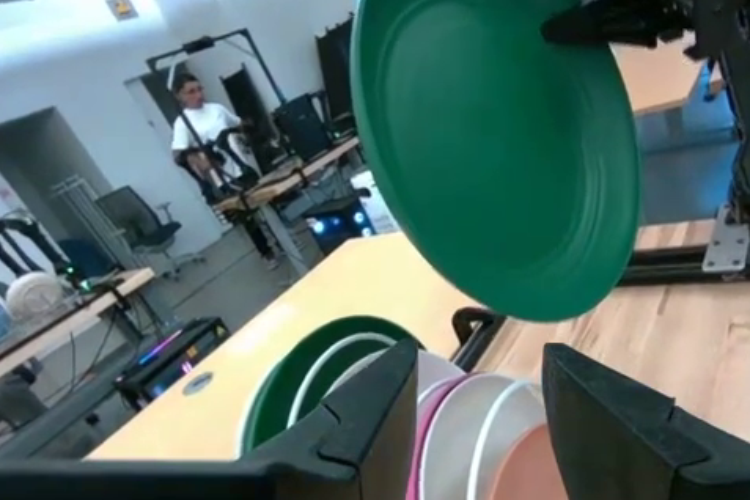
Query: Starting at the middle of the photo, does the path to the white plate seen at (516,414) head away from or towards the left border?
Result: away from
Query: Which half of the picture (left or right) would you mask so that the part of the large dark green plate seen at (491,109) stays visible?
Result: left
